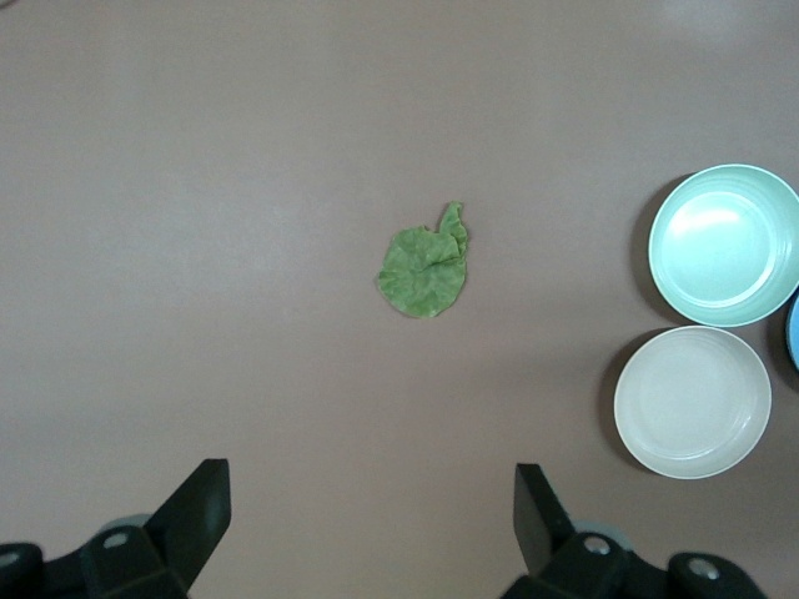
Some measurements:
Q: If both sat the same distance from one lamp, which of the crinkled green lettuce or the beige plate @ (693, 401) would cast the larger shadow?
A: The beige plate.
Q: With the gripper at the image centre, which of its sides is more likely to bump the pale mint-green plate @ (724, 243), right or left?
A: Right.
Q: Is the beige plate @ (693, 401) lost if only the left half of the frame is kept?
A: Yes.
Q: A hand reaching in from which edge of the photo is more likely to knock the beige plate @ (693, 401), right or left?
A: Right.
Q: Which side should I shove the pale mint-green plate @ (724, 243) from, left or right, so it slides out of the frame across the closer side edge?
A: Left.
